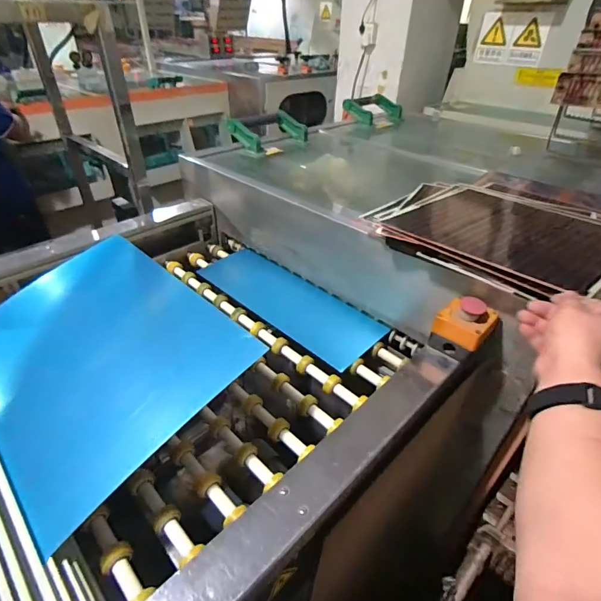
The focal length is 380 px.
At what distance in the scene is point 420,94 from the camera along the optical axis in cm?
200.8

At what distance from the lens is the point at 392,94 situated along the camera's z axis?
1.961m

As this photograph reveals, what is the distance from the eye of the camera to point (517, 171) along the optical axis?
5.521 feet

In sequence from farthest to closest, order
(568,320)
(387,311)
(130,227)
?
(130,227)
(387,311)
(568,320)

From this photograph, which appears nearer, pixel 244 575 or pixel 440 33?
pixel 244 575

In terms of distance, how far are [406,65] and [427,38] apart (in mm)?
140

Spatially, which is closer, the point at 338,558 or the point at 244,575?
the point at 244,575

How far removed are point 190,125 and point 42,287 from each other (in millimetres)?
1940

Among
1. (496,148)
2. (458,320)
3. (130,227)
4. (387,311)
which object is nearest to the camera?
(458,320)

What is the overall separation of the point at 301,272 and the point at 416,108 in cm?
155.4

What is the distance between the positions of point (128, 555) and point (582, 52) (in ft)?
4.949

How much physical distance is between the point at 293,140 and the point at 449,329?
898mm

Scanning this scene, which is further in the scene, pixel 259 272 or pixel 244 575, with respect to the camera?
pixel 259 272

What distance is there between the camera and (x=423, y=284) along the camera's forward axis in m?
0.667

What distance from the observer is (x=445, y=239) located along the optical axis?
89.6 cm

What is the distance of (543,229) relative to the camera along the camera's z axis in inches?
29.79

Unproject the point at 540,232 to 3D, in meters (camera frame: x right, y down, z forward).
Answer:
(0.477, -0.134, 0.761)

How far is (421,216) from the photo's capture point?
918 millimetres

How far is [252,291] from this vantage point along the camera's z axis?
2.962 feet

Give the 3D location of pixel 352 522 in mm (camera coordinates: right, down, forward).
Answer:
(112, 474, 803)

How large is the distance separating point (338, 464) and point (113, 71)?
98.3 cm

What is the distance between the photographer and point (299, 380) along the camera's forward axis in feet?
3.572

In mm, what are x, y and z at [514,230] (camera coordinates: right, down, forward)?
(447, -146, 801)
